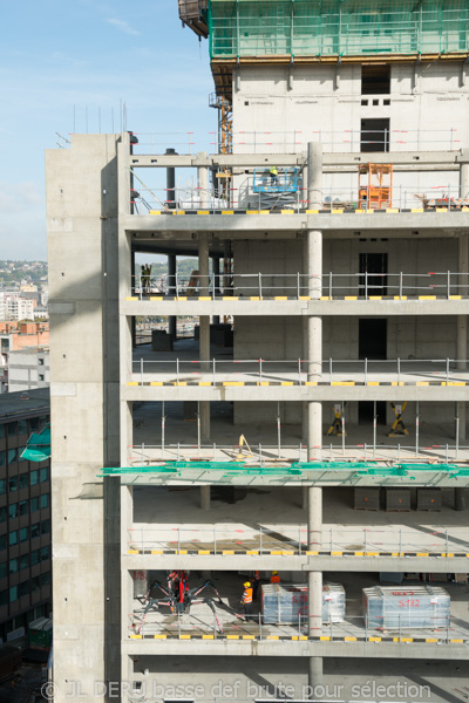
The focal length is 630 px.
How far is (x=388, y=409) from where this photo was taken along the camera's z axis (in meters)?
24.9

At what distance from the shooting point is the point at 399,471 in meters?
19.1

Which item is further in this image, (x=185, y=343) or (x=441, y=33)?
(x=185, y=343)

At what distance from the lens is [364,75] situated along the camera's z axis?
81.7ft

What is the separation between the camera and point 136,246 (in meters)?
29.6

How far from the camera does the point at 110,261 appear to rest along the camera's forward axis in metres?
20.4

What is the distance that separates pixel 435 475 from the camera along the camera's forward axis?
64.1 ft

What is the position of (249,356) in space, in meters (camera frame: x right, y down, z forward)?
(0.57, 0.21, 24.47)

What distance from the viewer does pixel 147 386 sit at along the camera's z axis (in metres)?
19.7

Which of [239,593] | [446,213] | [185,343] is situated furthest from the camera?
[185,343]

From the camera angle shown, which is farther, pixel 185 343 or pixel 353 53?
pixel 185 343

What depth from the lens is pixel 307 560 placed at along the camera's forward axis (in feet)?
63.9

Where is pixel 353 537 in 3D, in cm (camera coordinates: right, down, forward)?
(397, 620, 2092)

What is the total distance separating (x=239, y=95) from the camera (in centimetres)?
2397

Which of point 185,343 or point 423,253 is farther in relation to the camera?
point 185,343

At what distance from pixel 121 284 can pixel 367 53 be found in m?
12.9

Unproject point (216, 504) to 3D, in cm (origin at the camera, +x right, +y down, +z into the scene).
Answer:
(-68, 572, 2347)

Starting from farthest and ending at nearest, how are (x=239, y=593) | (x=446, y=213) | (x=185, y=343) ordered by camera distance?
(x=185, y=343), (x=239, y=593), (x=446, y=213)

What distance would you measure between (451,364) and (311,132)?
10.3 m

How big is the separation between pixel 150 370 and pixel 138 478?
16.1ft

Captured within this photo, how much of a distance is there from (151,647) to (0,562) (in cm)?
3462

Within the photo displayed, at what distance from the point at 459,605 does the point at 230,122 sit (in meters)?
32.8

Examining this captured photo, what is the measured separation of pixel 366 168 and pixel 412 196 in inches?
106
